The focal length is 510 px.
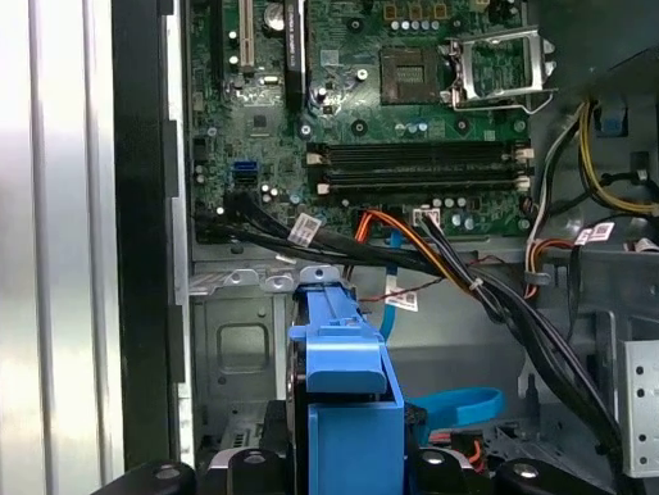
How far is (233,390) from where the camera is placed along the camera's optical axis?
14.81 inches

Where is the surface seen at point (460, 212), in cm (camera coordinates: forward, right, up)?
(37.4, 9.5, 2.6)

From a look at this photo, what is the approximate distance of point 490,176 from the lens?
36.6 centimetres

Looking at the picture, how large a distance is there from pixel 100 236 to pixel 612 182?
1.278ft

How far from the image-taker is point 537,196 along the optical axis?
1.270ft

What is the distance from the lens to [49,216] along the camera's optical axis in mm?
366

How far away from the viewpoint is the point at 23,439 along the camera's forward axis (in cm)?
36.8

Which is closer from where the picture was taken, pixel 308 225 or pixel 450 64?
pixel 308 225

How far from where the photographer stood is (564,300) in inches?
13.28

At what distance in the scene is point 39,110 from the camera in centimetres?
36.4

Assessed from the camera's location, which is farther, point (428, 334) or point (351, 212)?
point (428, 334)

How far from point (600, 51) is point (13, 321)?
43.6 cm

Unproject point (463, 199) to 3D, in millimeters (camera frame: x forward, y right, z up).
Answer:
(364, 94, 34)

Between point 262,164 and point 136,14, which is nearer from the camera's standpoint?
point 136,14

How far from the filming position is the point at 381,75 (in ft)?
1.209

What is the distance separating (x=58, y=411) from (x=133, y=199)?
0.830ft

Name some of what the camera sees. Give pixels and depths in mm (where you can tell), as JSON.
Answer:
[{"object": "blue flat wire", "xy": [460, 411]}, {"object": "blue carrier", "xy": [344, 378], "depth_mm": 111}]

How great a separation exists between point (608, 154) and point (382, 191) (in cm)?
18.3
